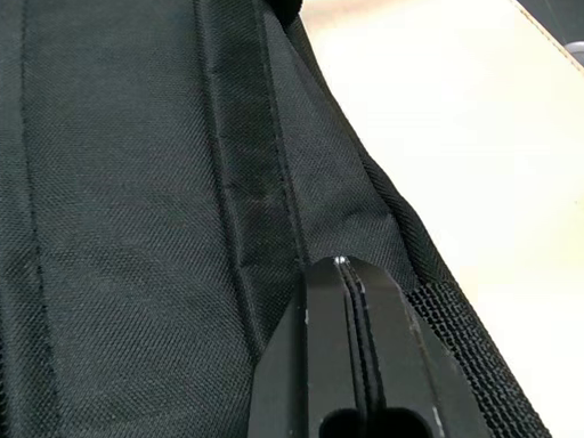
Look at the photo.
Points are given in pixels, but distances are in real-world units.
| Euclidean distance point 234,185 to point 524,412 | 8 centimeters |
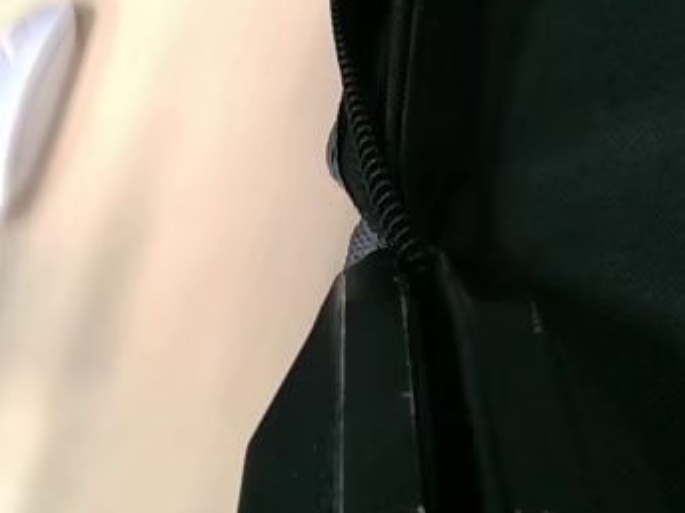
| Euclidean distance point 304,488 to point 560,132 | 7 centimeters |
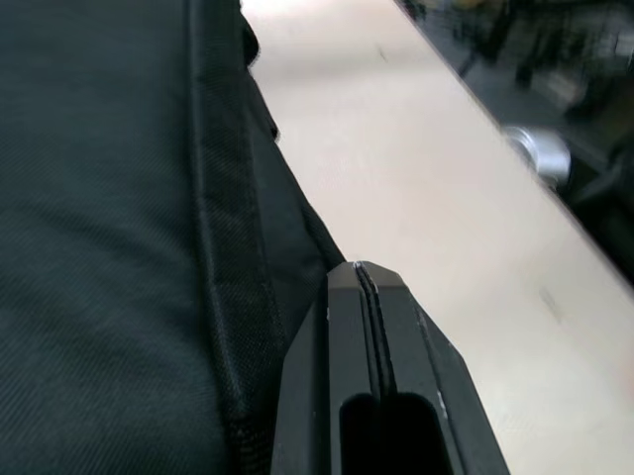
| Euclidean distance point 335,386 to point 276,204 | 6 centimeters |
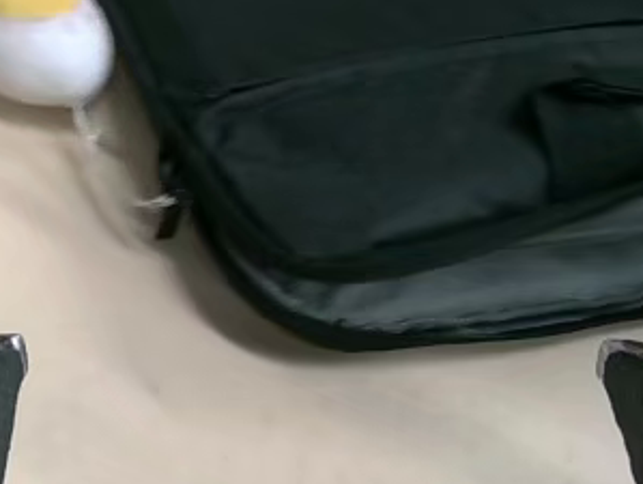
| Euclidean distance point 379,134 to point 211,194 | 6 centimeters |
